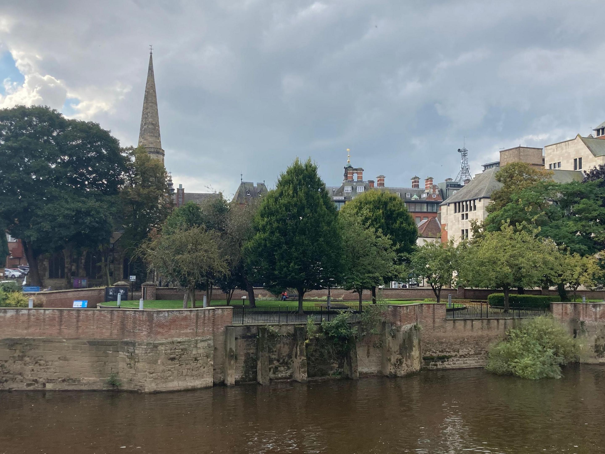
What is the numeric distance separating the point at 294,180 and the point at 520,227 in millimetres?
16946

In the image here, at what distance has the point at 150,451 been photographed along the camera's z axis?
20797 millimetres

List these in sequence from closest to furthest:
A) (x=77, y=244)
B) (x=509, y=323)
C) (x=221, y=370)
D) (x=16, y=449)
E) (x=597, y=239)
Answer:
(x=16, y=449)
(x=221, y=370)
(x=509, y=323)
(x=597, y=239)
(x=77, y=244)

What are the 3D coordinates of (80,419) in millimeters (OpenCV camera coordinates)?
(-9043, 7846, 24168)

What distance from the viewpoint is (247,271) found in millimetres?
36323

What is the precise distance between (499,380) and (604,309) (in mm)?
10025

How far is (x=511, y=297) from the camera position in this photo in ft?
144

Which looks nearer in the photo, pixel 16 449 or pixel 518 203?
pixel 16 449

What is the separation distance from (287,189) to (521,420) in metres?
18.4

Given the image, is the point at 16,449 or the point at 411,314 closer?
the point at 16,449

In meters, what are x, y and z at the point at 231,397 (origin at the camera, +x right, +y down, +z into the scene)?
(-3.34, 8.01, 27.60)

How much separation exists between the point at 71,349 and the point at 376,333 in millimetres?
15491

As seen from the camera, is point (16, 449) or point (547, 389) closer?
point (16, 449)

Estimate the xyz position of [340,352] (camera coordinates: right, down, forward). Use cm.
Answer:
(209, 679, 3158)

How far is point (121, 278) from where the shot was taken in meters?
60.3

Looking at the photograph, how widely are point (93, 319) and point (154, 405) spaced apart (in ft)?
17.9

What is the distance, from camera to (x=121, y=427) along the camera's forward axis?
2313cm

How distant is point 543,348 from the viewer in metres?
33.2

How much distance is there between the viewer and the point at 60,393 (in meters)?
27.8

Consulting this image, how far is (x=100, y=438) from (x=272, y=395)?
8523mm

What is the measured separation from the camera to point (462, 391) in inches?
1151

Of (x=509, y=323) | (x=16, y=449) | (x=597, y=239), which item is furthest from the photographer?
(x=597, y=239)

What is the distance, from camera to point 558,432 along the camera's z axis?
23100 millimetres
